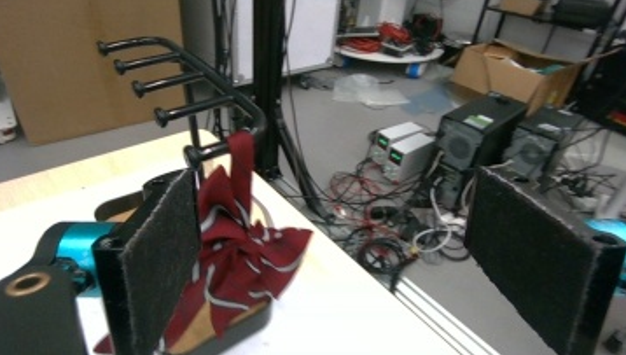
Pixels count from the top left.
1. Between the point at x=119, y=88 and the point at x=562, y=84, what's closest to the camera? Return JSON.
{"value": "point at x=119, y=88"}
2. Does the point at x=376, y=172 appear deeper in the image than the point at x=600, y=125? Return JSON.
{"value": false}
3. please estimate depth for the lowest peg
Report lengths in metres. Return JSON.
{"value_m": 0.19}
